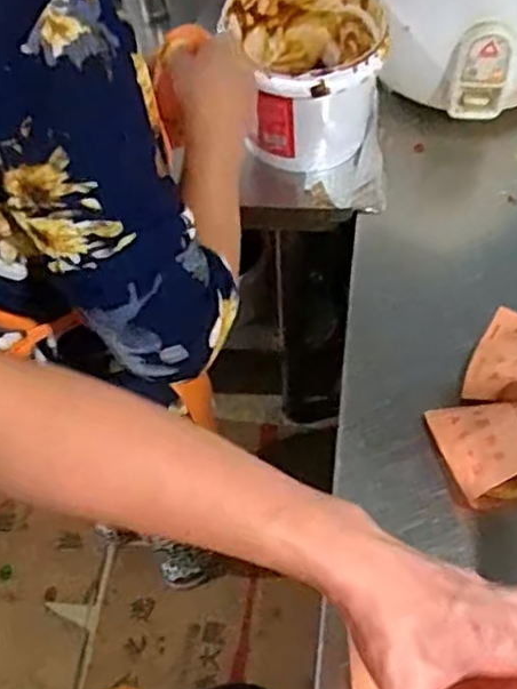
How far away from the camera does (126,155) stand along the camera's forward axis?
0.454 m

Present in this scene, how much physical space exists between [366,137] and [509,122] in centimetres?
18.8

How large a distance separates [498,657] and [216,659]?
1065 mm

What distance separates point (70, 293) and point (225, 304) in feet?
0.358

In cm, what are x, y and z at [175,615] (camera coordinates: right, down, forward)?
(-15.4, 51.3, 139.4)

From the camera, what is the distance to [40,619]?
1397 millimetres

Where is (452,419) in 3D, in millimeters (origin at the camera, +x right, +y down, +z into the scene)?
(192, 75, 715)

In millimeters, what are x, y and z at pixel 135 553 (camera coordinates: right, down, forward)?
(-236, 409, 1447)

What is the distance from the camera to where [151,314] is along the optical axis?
1.650 ft

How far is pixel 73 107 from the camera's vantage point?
41.4 centimetres

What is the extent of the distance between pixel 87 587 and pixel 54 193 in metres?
1.151

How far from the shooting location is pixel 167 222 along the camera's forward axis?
492 mm

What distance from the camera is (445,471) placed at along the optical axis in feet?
2.327

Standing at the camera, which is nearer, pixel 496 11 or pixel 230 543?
pixel 230 543

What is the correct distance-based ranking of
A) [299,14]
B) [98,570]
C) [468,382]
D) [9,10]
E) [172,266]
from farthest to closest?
[98,570]
[299,14]
[468,382]
[172,266]
[9,10]

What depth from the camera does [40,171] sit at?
1.380 ft

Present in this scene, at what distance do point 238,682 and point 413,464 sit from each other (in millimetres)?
808

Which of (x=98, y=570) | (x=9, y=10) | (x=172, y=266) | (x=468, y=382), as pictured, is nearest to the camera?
(x=9, y=10)

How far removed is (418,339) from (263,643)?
87.2cm

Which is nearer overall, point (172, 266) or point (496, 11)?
point (172, 266)

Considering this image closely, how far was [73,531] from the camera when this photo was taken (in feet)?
4.805

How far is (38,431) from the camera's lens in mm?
380

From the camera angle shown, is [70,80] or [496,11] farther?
[496,11]
